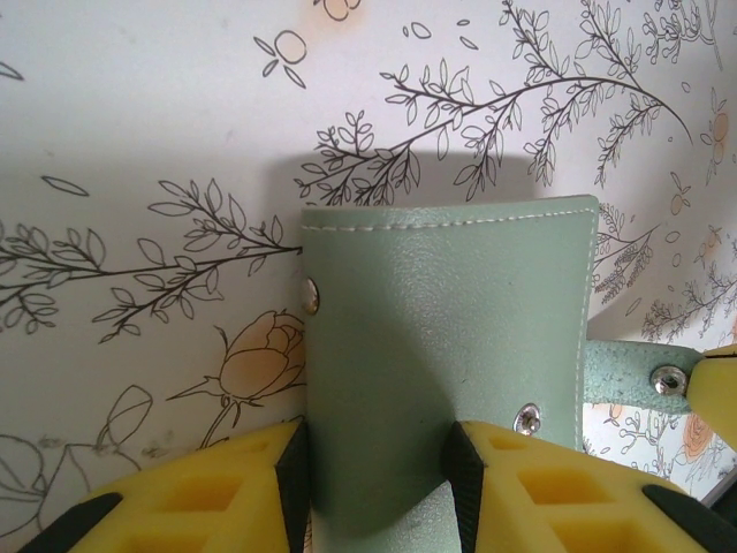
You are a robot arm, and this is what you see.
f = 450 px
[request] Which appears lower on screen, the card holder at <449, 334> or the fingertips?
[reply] The fingertips.
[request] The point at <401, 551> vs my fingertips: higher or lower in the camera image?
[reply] Lower.
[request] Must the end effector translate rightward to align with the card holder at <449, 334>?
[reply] Yes.
